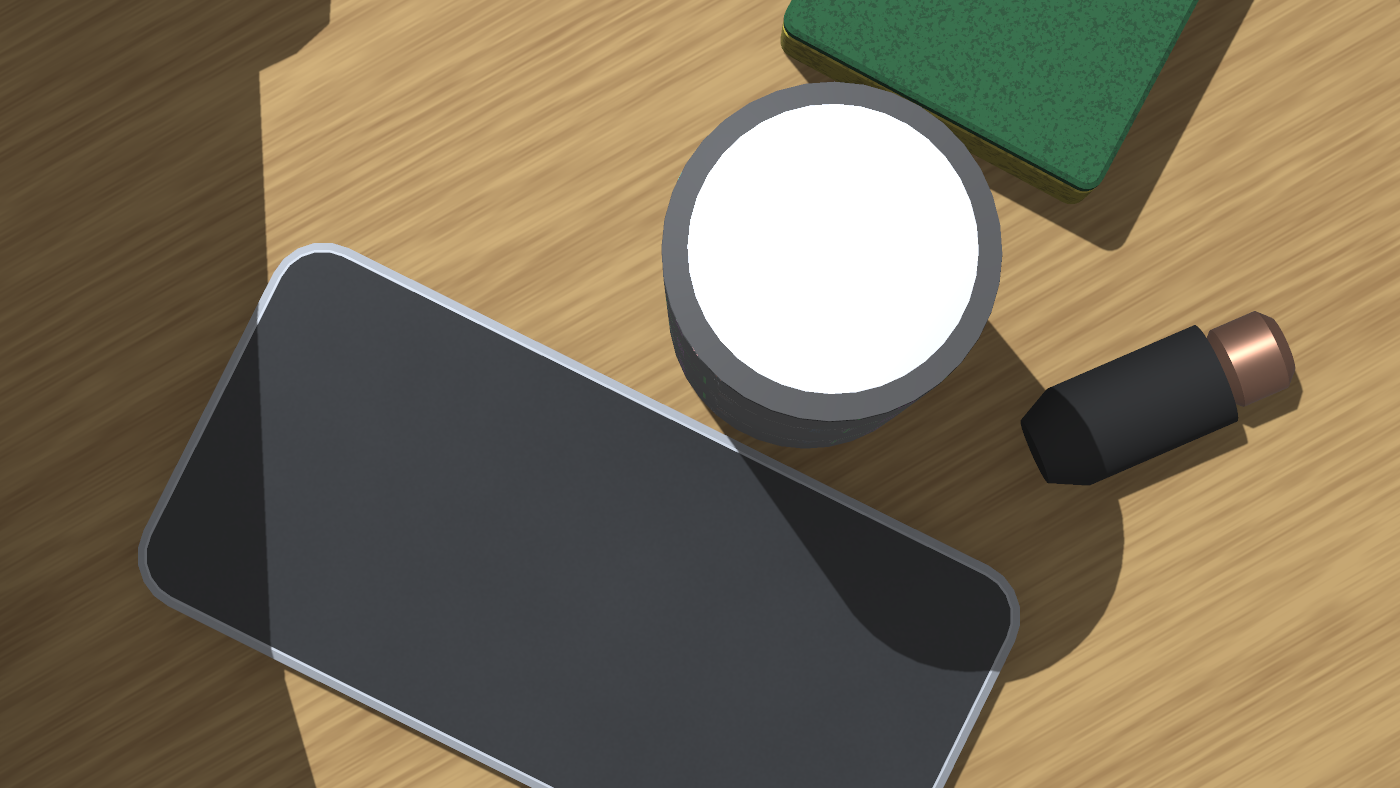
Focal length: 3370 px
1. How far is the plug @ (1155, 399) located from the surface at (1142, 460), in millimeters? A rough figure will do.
13
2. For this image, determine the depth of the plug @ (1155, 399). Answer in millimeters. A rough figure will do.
633
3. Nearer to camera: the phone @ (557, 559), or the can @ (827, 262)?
can
